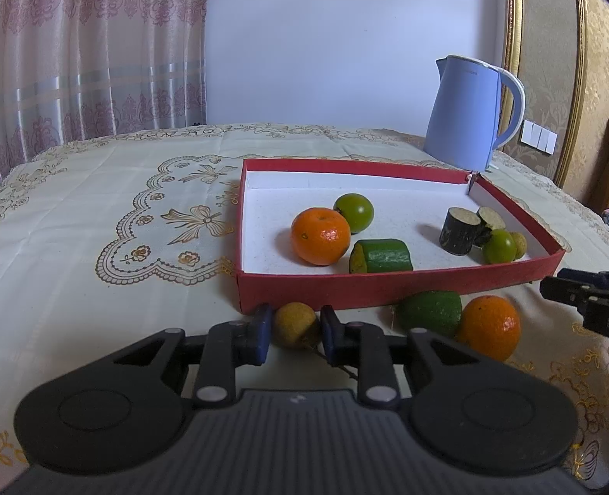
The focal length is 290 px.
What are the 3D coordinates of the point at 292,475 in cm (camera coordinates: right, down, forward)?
(-0.2, 4.0, 3.9)

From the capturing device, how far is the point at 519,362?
0.471ft

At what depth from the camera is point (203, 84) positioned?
111.6 cm

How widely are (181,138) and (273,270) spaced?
0.409 metres

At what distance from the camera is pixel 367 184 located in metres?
0.333

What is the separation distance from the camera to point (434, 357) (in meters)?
0.074

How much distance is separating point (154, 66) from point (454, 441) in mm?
1276

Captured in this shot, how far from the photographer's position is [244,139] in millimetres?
480

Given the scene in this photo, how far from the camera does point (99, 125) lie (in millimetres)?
710

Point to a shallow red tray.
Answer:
[344, 290]

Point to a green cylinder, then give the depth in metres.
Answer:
(381,255), 0.183 metres

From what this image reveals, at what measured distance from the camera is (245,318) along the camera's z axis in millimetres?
169

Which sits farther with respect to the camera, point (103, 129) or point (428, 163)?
point (103, 129)

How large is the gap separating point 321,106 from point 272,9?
0.489 m

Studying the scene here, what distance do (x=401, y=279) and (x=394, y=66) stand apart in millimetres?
1095

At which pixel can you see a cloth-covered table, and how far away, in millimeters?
(112,212), 254 millimeters

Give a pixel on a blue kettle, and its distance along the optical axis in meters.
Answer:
(468, 115), 0.455 meters

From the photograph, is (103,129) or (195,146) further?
(103,129)

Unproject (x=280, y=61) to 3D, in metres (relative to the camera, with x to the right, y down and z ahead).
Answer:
(-0.096, -0.767, 1.017)

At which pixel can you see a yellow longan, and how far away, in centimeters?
(296, 325), 13.7 centimeters

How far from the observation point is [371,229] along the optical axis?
265 mm
